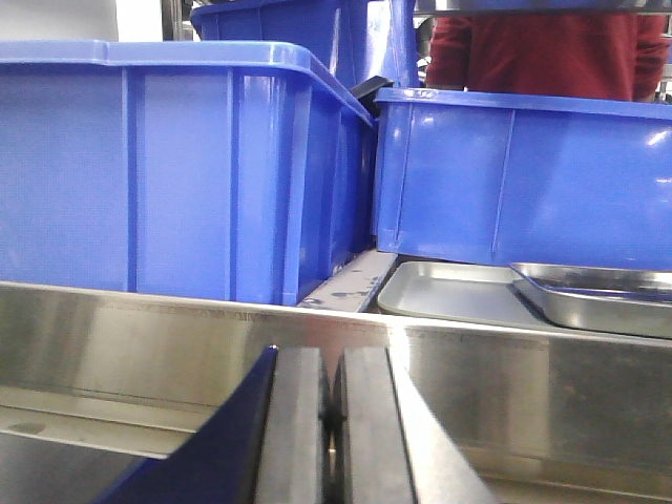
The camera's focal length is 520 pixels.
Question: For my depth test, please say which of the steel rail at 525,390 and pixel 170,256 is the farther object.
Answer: Looks like pixel 170,256.

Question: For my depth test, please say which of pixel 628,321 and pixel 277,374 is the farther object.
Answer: Looks like pixel 628,321.

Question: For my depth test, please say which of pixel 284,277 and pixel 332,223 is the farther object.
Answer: Looks like pixel 332,223.

